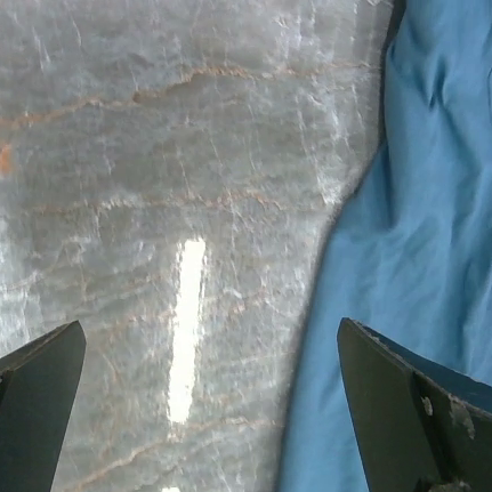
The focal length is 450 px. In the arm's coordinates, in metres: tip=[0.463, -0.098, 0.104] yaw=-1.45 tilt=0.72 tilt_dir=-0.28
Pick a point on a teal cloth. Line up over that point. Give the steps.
Teal cloth: pixel (448, 253)
Where the gripper would land: (155, 274)
Gap right in the picture ≈ 0.183 m
Gap up in the picture ≈ 0.001 m
Picture right, in the arm's axes = (cos(yaw), sin(yaw)) = (cos(-1.45), sin(-1.45)) = (0.121, -0.993)
Picture up, in the arm's axes = (-sin(yaw), cos(yaw)) = (0.993, 0.121)
Move = gap right * picture right + gap up * picture up = 0.183 * (0.121, -0.993) + 0.001 * (0.993, 0.121) = (0.023, -0.182) m
New position = tip + move = (0.463, -0.098) + (0.023, -0.182) = (0.486, -0.280) m
Length of the move = sqrt(0.023^2 + (-0.182)^2) = 0.183 m
Already lined up (within 0.02 m)? 0.183 >= 0.02, so no
